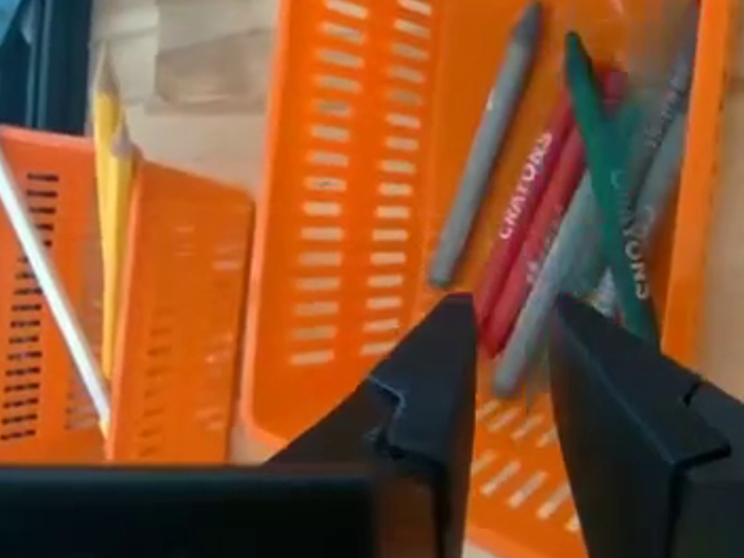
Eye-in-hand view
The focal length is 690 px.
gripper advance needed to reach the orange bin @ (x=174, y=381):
0.111 metres
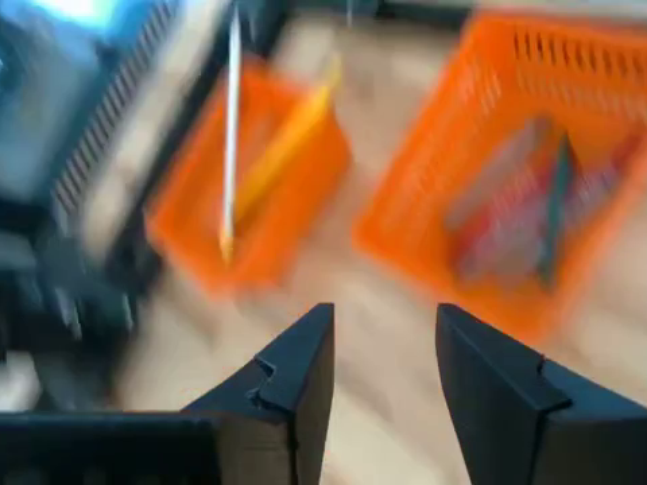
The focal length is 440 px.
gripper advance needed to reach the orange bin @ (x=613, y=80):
0.143 metres
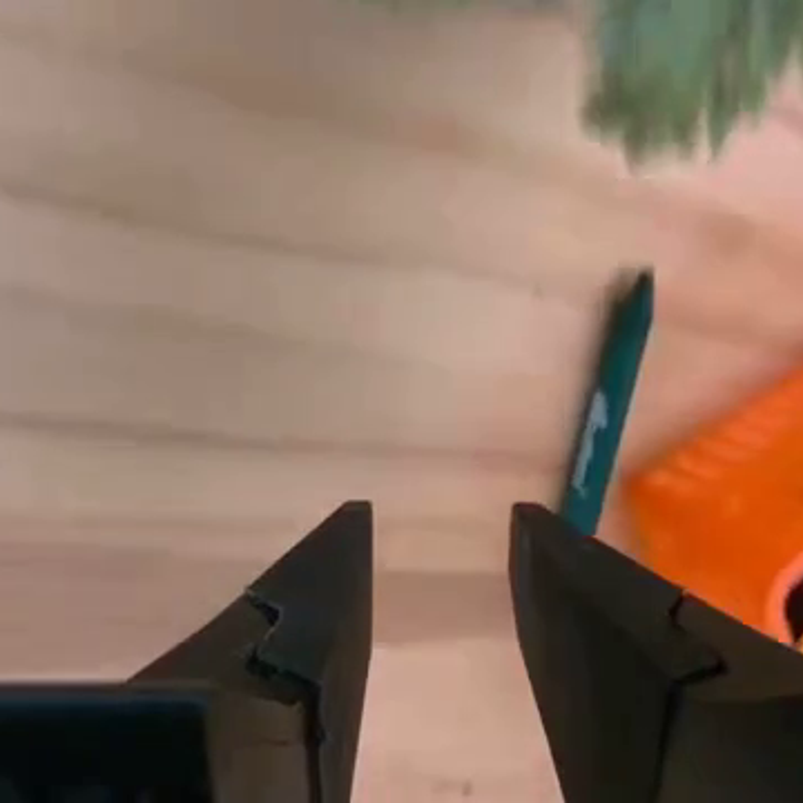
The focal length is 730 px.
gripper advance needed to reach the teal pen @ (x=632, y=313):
0.063 metres
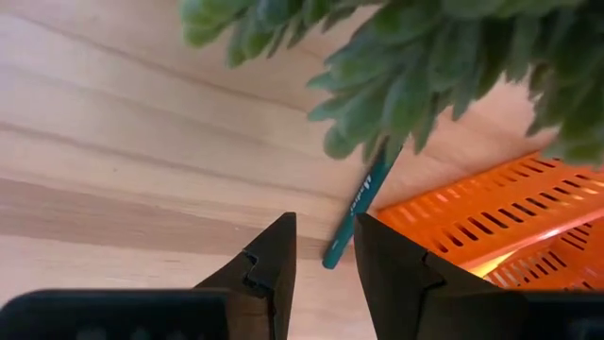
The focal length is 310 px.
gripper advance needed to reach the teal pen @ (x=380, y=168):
0.048 metres
